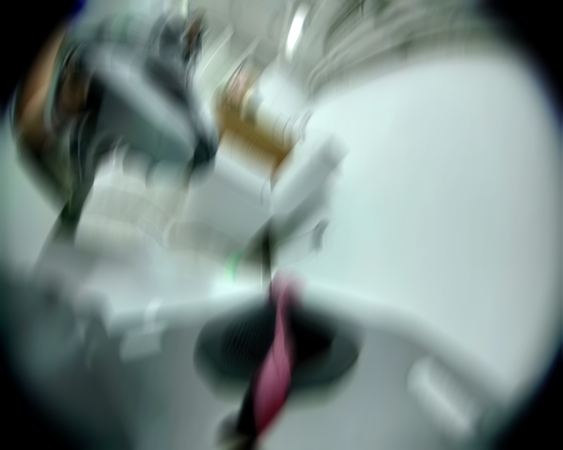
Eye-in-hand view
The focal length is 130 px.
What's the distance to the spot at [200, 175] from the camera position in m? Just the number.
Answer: 0.488
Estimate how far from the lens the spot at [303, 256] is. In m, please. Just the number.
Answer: 0.599
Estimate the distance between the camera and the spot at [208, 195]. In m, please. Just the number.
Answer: 0.540
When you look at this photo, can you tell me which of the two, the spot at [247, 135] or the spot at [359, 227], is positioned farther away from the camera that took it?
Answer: spot at [247, 135]
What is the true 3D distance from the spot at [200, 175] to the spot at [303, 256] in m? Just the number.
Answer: 0.578
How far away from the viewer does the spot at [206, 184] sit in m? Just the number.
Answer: 0.510
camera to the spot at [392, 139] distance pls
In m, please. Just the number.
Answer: 0.446
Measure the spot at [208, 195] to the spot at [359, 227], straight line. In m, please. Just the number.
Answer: 0.633
